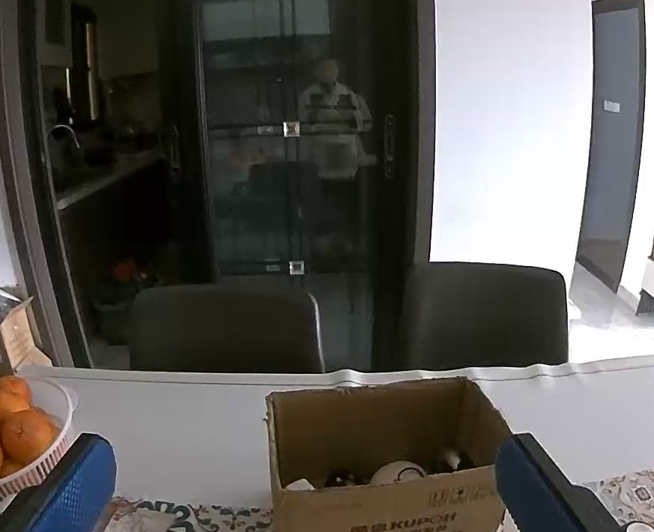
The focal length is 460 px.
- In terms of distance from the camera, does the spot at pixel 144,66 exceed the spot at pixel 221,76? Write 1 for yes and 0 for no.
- 1
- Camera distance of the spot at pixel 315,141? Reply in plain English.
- The spot at pixel 315,141 lies at roughly 1.56m from the camera.
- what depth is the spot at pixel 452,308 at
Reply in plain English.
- Relative to the camera, the spot at pixel 452,308 sits at a depth of 0.95m.
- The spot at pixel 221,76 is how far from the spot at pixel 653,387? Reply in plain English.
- Straight-line distance, the spot at pixel 653,387 to the spot at pixel 221,76: 1.52m.
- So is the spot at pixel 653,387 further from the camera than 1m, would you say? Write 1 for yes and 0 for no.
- 0
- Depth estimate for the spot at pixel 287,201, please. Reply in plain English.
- Looking through the camera, the spot at pixel 287,201 is about 1.63m away.
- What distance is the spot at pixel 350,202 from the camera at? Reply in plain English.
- In camera coordinates, the spot at pixel 350,202 has a depth of 1.64m.
